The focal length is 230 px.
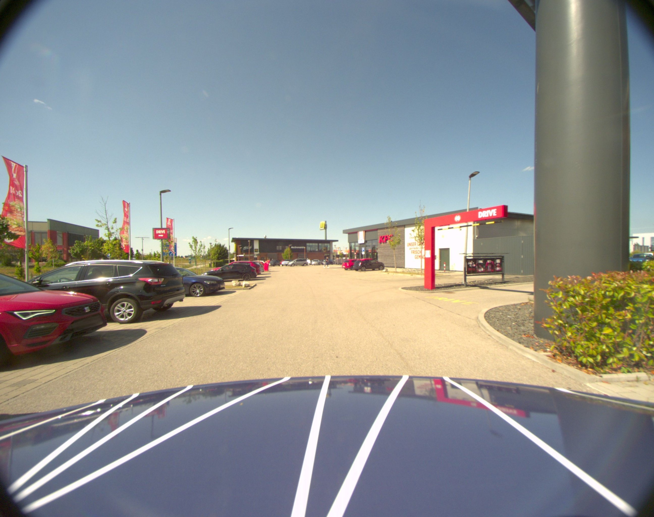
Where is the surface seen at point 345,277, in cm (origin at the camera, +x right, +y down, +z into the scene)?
(149, 147, 2030)

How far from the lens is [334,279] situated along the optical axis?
62.4 feet

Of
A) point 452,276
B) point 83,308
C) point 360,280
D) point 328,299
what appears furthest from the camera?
point 452,276

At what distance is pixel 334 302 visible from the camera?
898cm

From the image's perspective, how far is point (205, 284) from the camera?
417 inches

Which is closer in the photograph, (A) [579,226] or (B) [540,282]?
(A) [579,226]

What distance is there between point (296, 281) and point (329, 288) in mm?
5659

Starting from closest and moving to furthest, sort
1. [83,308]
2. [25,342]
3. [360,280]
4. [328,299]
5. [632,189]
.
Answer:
[25,342]
[632,189]
[83,308]
[328,299]
[360,280]

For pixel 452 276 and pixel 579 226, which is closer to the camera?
pixel 579 226

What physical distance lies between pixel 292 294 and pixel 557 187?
995 cm

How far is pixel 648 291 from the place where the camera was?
281 cm

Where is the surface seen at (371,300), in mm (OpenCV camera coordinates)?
(1721, 1580, 9174)

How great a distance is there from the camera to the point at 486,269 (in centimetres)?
1201

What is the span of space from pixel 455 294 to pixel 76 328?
38.9 ft

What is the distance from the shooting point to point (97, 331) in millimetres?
4642

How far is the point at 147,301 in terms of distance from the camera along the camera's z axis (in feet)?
20.1

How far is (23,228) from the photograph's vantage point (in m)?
11.0

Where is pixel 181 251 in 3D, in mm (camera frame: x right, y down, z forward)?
(-28596, -1858, 44612)

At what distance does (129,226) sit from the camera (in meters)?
18.6

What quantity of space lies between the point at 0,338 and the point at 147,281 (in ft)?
9.57

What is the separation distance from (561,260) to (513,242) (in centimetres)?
1720

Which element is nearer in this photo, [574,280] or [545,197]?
[574,280]

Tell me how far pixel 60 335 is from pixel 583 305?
7690mm
